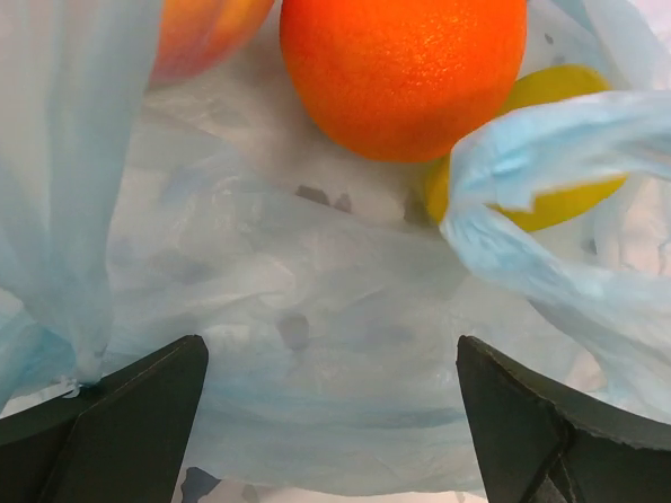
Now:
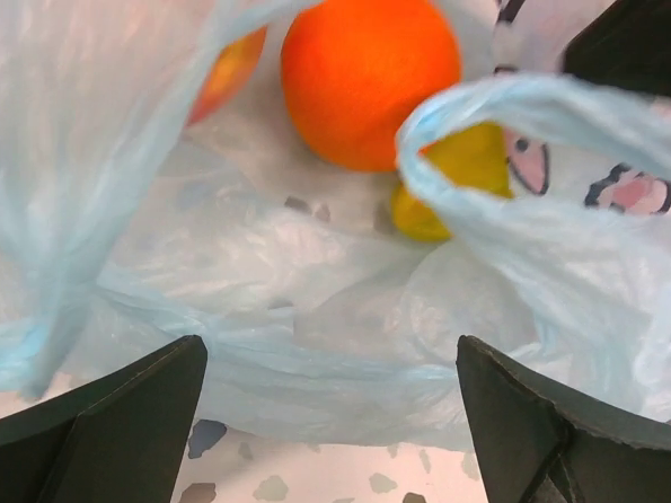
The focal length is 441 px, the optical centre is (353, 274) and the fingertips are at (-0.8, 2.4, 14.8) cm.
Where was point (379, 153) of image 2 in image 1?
[411, 148]
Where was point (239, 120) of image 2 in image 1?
[240, 88]
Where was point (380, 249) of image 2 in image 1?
[414, 247]
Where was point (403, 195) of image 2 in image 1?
[439, 182]
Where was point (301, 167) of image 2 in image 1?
[316, 148]
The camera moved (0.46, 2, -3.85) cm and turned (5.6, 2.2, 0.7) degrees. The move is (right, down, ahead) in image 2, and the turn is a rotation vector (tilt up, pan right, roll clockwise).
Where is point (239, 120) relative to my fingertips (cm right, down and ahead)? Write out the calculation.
In image 1: (240, 88)
Lens distortion: small
With the camera's turn undone = (240, 88) rotated by (-5.6, -2.2, -0.7) degrees = (224, 137)
Shift in y = 137 - 120 = 17 px
Pixels from centre = 137 - 274 = -137 px
Depth = (focal length · move down - pixels from centre · move ahead) / shift = (441 · 2 - (-137) · (-3.85)) / 17 = (882 - 527.45) / 17 = 354.55 / 17 = 20.9 cm
Right of the camera = (x - centre x) · depth / focal length = (239 - 353) · 20.9 / 441 = -5.4 cm
Down from the camera = (y - centre y) · depth / focal length = (120 - 274) · 20.9 / 441 = -7.3 cm
Offset = (right, down, depth) - fingertips = (-5.4, -7.3, 20.9) - (-0.8, 2.4, 14.8) = (-4.6, -9.7, 6.1) cm
Would closing now pinch that exact spot? no
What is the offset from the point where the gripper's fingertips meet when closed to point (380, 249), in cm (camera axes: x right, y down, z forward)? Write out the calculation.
In image 1: (414, 247)
Lens distortion: small
With the camera's turn undone = (414, 247) rotated by (-5.6, -2.2, -0.7) degrees = (397, 290)
Shift in y = 290 - 249 = 41 px
Pixels from centre = 290 - 274 = 16 px
Depth = (focal length · move down - pixels from centre · move ahead) / shift = (441 · 2 - 16 · (-3.85)) / 41 = (882 - (-61.6)) / 41 = 943.6 / 41 = 23.0 cm
Right of the camera = (x - centre x) · depth / focal length = (380 - 353) · 23.0 / 441 = 1.4 cm
Down from the camera = (y - centre y) · depth / focal length = (249 - 274) · 23.0 / 441 = -1.3 cm
Offset = (right, down, depth) - fingertips = (1.4, -1.3, 23.0) - (-0.8, 2.4, 14.8) = (2.2, -3.7, 8.2) cm
Would closing now pinch that exact spot? no
